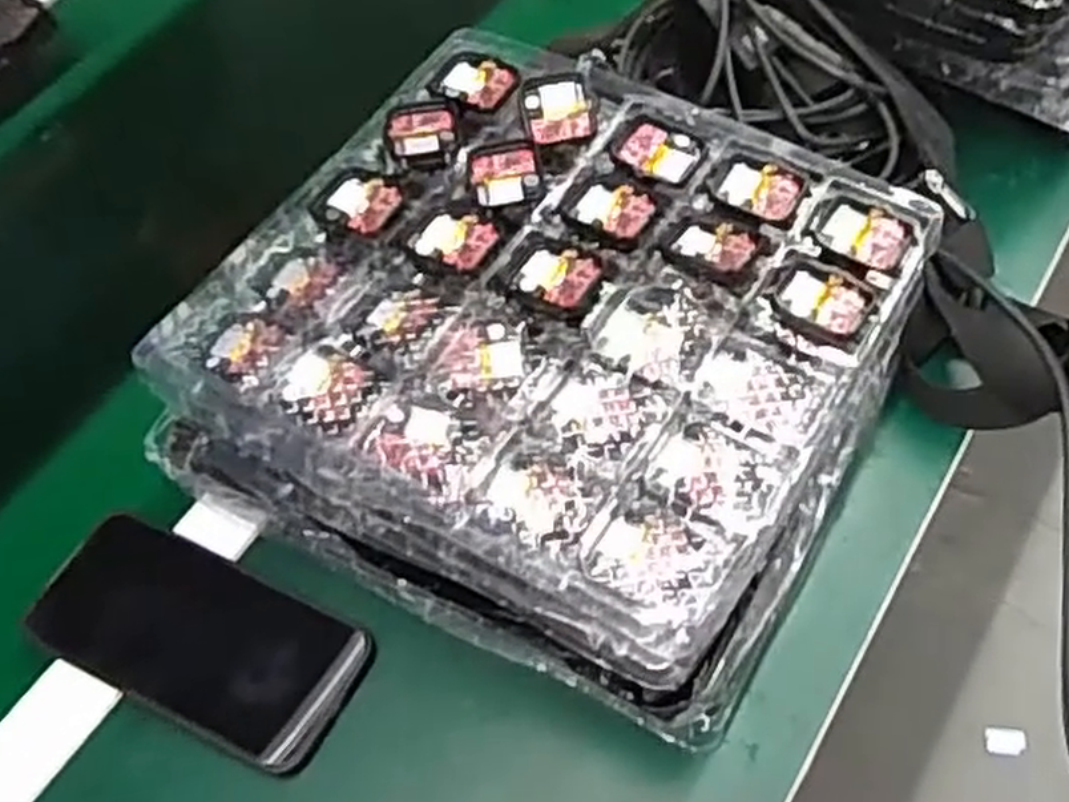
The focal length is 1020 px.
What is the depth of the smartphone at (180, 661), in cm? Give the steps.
Opposite edges: (63, 565), (337, 716)
Physical size across the view ~ 15.3 cm
Size in the image = sqrt((337 - 63)**2 + (716 - 565)**2) = 313 px
Distance = focal length * physical size / size in the image = 1020 * 15.3 / 313 = 49.9 cm
